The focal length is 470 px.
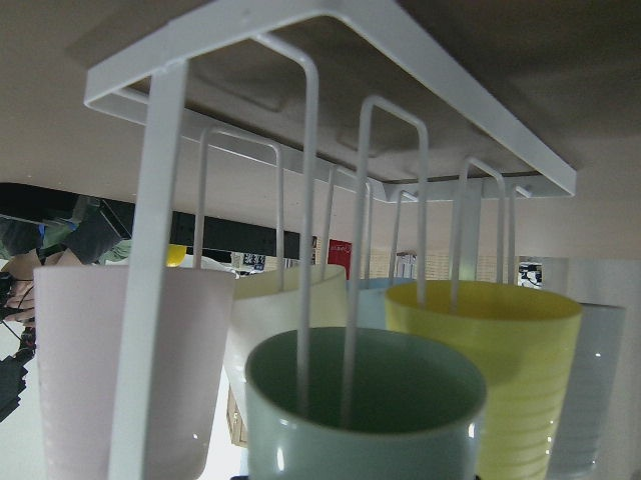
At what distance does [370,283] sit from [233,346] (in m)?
0.131

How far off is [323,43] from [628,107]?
4.68 inches

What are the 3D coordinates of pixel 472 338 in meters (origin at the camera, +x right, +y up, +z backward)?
(0.051, -0.032, -0.157)

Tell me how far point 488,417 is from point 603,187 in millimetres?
213

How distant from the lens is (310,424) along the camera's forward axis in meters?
0.110

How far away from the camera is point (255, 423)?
124 millimetres

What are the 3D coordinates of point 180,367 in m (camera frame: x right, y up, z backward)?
(-0.049, -0.043, -0.162)

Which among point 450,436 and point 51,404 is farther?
point 51,404

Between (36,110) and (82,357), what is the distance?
0.519ft

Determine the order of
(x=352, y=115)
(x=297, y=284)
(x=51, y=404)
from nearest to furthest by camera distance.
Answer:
1. (x=51, y=404)
2. (x=352, y=115)
3. (x=297, y=284)

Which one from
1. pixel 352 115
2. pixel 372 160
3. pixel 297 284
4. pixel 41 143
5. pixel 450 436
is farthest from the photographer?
pixel 41 143

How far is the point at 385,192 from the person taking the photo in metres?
0.353

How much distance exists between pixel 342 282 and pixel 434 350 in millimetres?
85

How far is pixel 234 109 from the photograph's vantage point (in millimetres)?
216

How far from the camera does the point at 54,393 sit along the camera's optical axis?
15.8 centimetres

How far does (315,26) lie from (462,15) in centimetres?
4.1

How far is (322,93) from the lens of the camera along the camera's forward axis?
0.188 metres

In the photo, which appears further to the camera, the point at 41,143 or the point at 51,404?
the point at 41,143

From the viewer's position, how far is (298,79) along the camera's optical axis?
17.7 cm

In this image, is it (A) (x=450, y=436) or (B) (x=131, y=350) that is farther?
(B) (x=131, y=350)

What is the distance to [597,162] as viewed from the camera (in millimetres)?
247

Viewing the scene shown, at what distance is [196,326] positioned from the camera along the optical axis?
0.167m

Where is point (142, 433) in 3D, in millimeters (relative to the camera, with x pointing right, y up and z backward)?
(-49, -53, -129)
